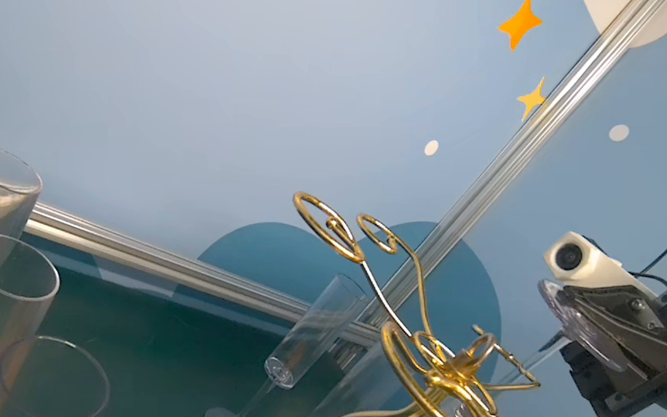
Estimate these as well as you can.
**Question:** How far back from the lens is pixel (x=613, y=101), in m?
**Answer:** about 0.934 meters

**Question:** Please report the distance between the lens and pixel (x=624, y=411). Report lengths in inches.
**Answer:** about 15.0 inches

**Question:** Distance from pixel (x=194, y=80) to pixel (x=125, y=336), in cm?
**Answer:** about 30.5 centimeters

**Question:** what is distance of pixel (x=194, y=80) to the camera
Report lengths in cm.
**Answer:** about 62.6 centimeters

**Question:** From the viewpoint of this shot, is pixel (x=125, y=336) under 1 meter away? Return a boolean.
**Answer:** true

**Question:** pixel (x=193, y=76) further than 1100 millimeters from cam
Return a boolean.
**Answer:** false

